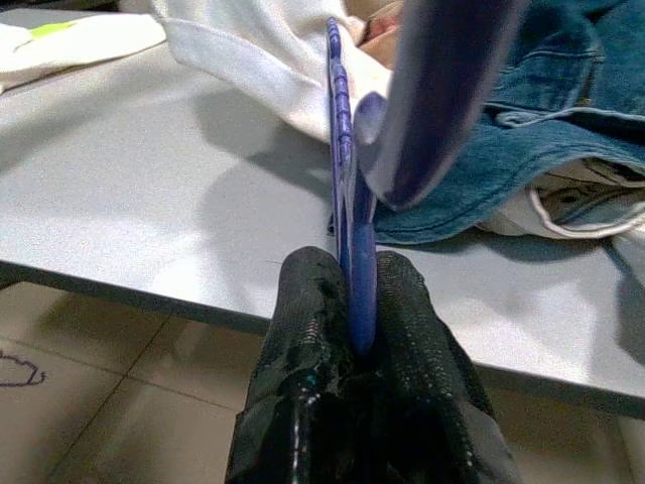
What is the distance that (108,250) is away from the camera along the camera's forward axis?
0.840 feet

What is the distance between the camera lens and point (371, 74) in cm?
22.6

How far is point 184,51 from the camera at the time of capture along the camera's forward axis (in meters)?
0.26

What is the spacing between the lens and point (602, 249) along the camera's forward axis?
0.778ft

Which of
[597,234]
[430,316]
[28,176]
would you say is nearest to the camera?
[430,316]

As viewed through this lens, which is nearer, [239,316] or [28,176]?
[239,316]

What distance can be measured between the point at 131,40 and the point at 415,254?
1.917ft

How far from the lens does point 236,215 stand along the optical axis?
0.28 meters

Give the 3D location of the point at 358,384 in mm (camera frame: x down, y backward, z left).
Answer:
(22, -63, -6)

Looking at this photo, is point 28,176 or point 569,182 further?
point 28,176

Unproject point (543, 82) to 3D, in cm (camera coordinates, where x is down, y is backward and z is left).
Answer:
(-8.6, -22.0, -12.2)

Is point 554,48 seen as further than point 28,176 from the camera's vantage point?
No

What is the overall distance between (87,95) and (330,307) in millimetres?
507

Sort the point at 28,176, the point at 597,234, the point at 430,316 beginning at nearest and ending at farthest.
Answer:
the point at 430,316
the point at 597,234
the point at 28,176

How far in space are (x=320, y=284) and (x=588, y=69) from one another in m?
0.22

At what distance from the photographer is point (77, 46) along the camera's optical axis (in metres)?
0.55

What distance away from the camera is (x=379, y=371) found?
2.47 inches

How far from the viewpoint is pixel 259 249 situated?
0.25m

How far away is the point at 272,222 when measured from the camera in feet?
0.88

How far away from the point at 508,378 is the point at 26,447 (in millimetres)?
1063

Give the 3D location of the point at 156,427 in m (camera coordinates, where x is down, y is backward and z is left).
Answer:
(0.410, -0.898, 0.358)
